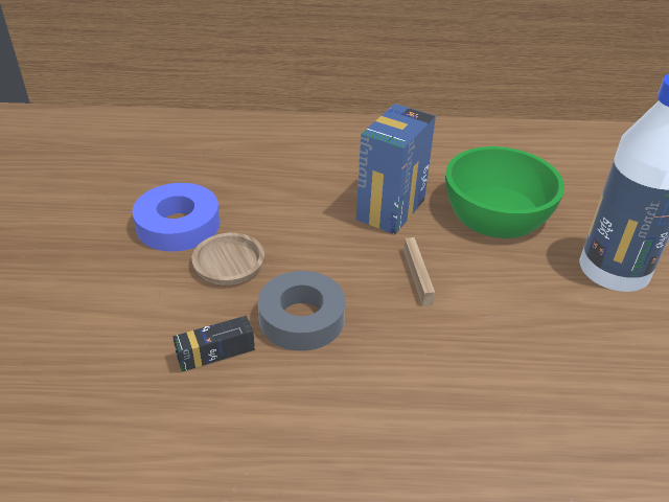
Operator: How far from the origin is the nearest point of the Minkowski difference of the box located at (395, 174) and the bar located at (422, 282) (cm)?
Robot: ~2.1 centimetres
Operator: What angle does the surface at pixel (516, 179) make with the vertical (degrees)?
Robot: ~24°
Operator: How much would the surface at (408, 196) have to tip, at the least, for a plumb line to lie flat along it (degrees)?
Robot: ~0°
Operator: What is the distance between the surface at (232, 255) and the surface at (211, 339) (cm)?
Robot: ~11.0 centimetres
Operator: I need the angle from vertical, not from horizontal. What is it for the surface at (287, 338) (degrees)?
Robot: ~0°
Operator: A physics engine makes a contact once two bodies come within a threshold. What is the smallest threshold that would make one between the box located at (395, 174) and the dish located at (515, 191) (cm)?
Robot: ~1.5 centimetres
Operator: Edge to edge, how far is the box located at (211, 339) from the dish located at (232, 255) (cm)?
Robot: ~5.1 centimetres
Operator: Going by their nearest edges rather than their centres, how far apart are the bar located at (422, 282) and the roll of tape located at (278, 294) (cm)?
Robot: ~6.1 centimetres
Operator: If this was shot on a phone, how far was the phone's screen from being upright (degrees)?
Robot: ~41°
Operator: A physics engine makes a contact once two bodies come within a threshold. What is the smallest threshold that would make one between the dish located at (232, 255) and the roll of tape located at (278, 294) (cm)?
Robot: ~2.4 centimetres
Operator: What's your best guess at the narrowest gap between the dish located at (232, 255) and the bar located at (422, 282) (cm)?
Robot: ~11.6 centimetres
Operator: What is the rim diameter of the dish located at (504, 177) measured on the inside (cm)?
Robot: ~9.2 centimetres
